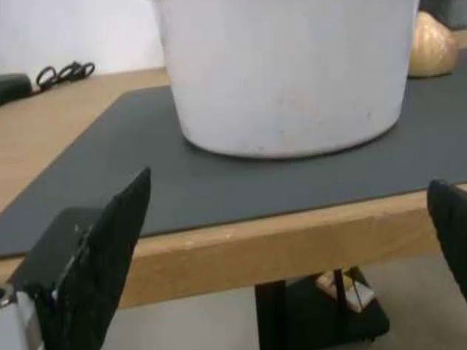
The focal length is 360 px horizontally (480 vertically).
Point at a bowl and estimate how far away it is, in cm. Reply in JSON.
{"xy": [290, 49], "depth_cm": 21.4}
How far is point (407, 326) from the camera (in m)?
1.24
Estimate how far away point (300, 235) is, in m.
0.18
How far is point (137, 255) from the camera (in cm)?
17.9
